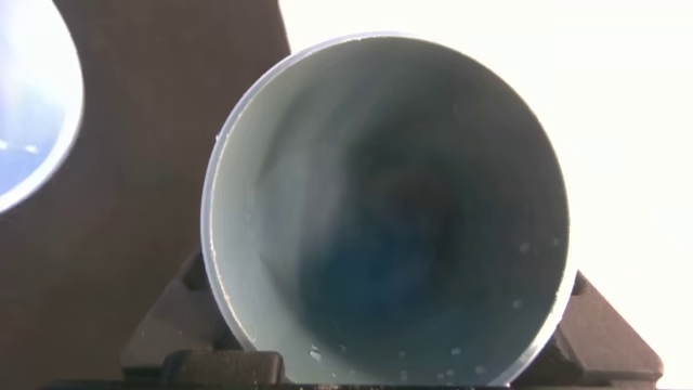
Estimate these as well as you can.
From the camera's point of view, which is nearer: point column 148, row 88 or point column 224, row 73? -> Point column 148, row 88.
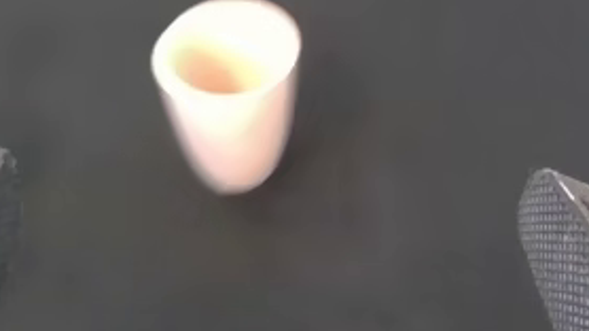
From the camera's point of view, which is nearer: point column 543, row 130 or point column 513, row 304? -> Point column 513, row 304.
